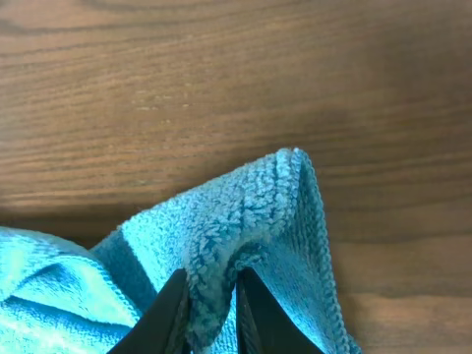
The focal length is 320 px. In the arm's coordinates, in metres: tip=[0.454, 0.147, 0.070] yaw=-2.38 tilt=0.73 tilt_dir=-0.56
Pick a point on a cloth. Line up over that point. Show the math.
Cloth: at (8, 290)
Spot straight below the gripper: (208, 292)
Error right in the picture ≈ -0.110 m
Error up in the picture ≈ -0.005 m
Picture right, in the arm's axes = (cos(yaw), sin(yaw)) = (cos(-2.38), sin(-2.38)) = (-0.724, -0.690)
Picture up, in the arm's axes = (-sin(yaw), cos(yaw)) = (0.690, -0.724)
Move = error right × picture right + error up × picture up = -0.110 × (-0.724, -0.690) + (-0.005) × (0.690, -0.724) = (0.076, 0.080) m
Goal = tip + move = (0.454, 0.147) + (0.076, 0.080) = (0.530, 0.227) m
Distance to move = √(0.076² + 0.080²) = 0.110 m
Already lined up (within 0.02 m)? 0.110 ≥ 0.02, so no
